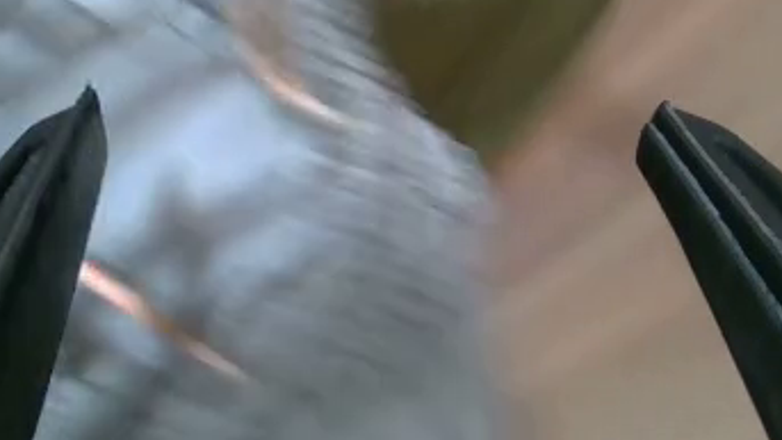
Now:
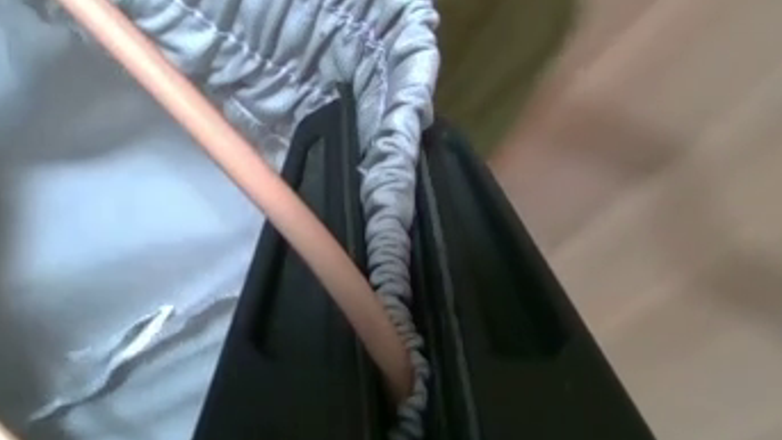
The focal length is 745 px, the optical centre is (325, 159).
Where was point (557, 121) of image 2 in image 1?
[589, 113]
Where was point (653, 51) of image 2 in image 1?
[690, 46]
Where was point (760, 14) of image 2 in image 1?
out of view
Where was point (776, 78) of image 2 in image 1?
out of view
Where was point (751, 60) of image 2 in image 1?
out of view
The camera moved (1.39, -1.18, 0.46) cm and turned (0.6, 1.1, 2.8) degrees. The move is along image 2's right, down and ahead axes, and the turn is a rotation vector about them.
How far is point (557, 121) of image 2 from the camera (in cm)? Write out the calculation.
Match in image 1: (589, 113)
Lens distortion: small
Corrected for the turn = (589, 113) rotated by (-0.6, -1.1, -2.8) degrees = (570, 109)
Disparity in x = 570 - 557 = 13 px
Pixels from centre = 570 - 325 = 245 px
Depth = (focal length * move right - pixels from centre * move ahead) / disparity = (745 * 1.39 - 245 * 0.46) / 13 = (1035.55 - 112.7) / 13 = 922.85 / 13 = 71.0 cm
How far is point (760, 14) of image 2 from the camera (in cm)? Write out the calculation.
Match in image 1: out of view, so can't triangulate
Estimated depth: about 58.0 cm
